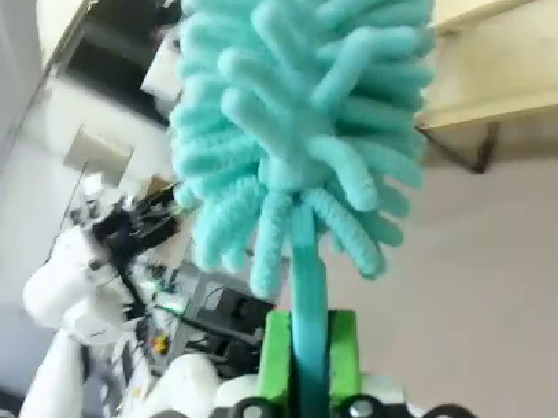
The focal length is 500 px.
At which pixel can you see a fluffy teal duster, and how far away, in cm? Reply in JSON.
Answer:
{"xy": [305, 63], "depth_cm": 11.7}

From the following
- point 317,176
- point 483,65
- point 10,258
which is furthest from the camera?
point 10,258

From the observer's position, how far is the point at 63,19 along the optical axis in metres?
5.641

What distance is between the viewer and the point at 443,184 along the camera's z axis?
0.915 m

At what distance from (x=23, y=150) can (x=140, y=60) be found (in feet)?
6.424

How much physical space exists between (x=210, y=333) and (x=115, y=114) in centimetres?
462.0

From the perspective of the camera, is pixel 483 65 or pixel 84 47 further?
pixel 84 47

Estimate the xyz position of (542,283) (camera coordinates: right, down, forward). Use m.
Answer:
(0.373, 0.106, 0.634)

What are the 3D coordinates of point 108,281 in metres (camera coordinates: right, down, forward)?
(-0.276, 0.117, 0.770)

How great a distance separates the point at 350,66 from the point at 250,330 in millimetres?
2710

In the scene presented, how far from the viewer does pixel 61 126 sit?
6.074m

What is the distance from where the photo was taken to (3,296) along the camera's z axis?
19.173ft

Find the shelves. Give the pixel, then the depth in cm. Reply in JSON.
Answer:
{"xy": [524, 23], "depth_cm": 62.7}

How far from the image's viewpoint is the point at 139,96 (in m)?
6.415

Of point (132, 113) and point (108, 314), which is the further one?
point (132, 113)

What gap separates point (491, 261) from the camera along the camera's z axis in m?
0.736

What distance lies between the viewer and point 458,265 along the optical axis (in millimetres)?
799

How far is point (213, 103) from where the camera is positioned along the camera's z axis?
0.125 metres

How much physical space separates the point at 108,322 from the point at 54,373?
0.669 ft
